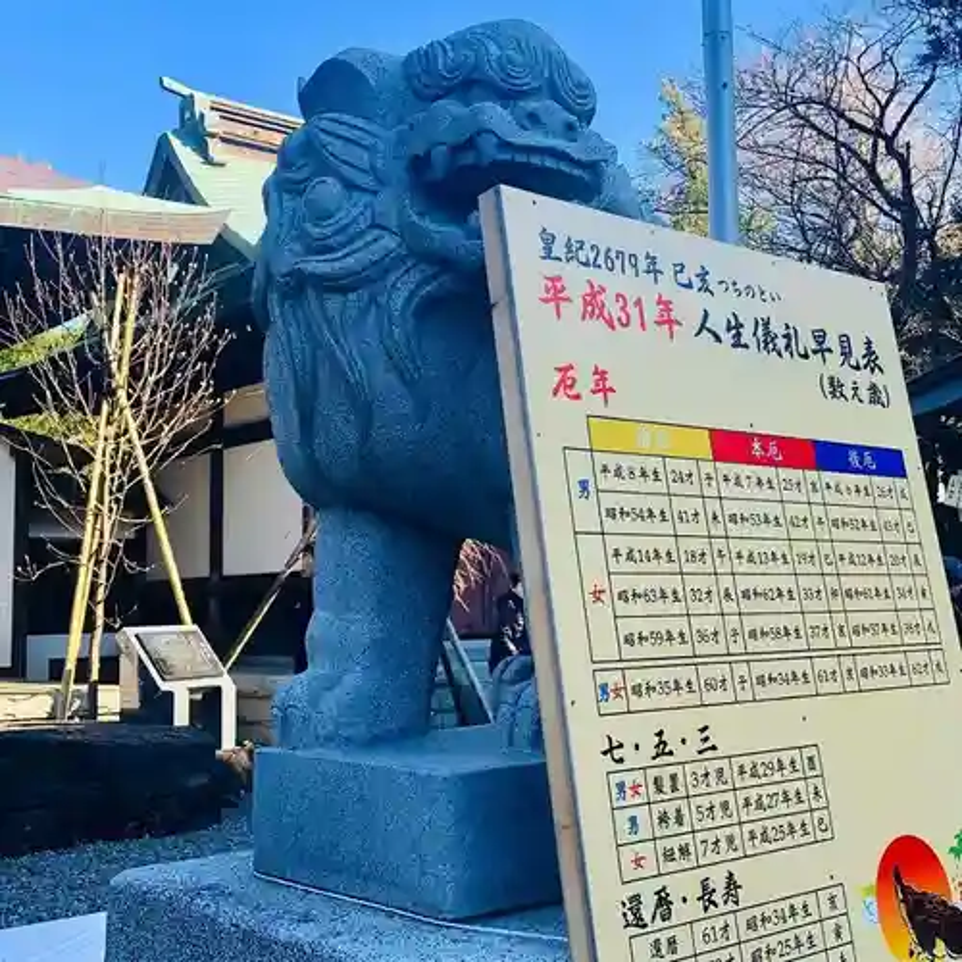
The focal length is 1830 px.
**Question:** Please estimate the real-world length of the stone komainu statue @ column 401, row 345, taking its longest visible dimension. (Unit: cm)
**Answer:** 130 centimetres

**Question:** How far would I have to move to get from the stone komainu statue @ column 401, row 345 to the stone base block @ column 412, row 822 in a straight line (cm)?
**Answer:** 85 centimetres

**Question:** Tell me how far into the scene the stone base block @ column 412, row 822 sits, measured from the camera. (Unit: cm)
**Answer:** 319 centimetres

